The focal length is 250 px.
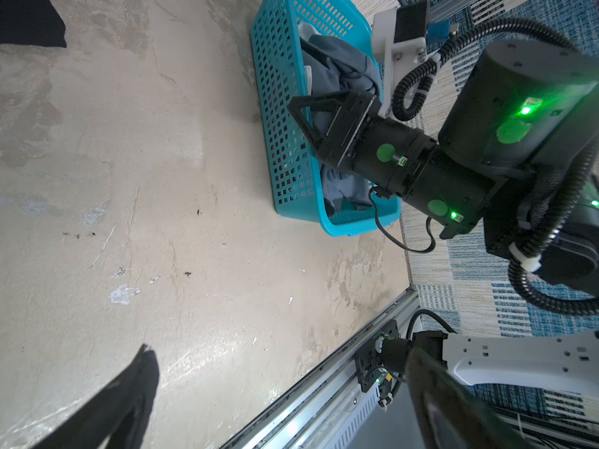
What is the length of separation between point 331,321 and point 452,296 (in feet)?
1.562

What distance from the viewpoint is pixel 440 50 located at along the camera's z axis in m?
0.222

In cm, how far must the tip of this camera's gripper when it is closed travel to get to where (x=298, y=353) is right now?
31.7

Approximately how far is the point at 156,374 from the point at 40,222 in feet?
0.595

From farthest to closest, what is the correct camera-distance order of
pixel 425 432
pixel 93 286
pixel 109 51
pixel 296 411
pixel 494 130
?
1. pixel 296 411
2. pixel 109 51
3. pixel 93 286
4. pixel 494 130
5. pixel 425 432

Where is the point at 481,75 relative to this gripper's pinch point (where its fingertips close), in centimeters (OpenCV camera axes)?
(11.6, -13.2, 6.1)

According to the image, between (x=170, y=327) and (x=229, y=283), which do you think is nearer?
(x=170, y=327)

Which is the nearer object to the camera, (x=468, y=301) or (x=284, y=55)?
(x=284, y=55)

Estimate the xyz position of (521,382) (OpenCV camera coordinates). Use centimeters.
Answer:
(30.4, 20.2, 37.3)

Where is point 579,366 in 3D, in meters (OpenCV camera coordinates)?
(0.334, 0.159, 0.330)

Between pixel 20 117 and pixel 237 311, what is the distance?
0.858 ft

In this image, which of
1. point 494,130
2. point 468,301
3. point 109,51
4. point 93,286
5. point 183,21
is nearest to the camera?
point 494,130

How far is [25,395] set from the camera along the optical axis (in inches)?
6.64

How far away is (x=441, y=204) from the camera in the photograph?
0.214 m

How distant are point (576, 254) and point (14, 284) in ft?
1.292

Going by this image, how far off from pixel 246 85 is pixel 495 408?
36.80 inches

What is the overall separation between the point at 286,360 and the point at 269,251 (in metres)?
0.148

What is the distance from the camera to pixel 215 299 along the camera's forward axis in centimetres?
28.8

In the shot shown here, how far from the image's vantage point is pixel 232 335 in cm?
30.1

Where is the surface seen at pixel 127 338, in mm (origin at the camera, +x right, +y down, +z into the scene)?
(-155, 96, 219)

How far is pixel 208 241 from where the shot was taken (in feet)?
0.949

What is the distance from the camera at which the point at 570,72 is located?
14.1 cm

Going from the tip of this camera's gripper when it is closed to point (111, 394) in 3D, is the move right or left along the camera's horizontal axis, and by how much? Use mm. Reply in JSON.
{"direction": "left", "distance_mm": 47}

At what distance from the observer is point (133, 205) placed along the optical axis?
233 millimetres

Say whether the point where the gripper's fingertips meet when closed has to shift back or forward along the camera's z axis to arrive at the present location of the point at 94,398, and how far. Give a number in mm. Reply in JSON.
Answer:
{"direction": "back", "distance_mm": 27}

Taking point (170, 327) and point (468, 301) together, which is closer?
point (170, 327)

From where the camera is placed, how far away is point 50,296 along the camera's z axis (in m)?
0.183
